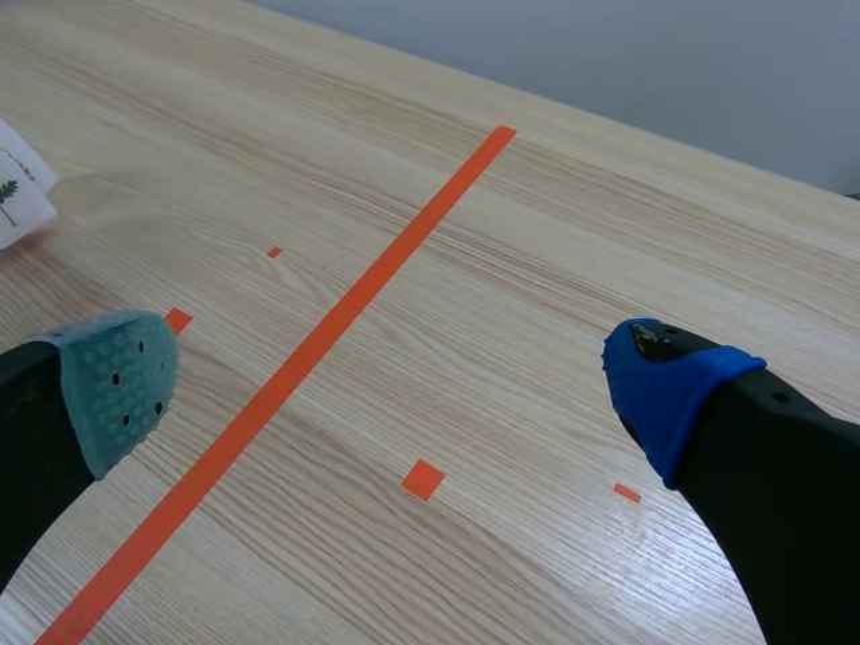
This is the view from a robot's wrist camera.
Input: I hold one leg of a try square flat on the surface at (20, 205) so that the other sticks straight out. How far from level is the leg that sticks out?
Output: ~6 deg
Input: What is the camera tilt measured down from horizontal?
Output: ~56 deg
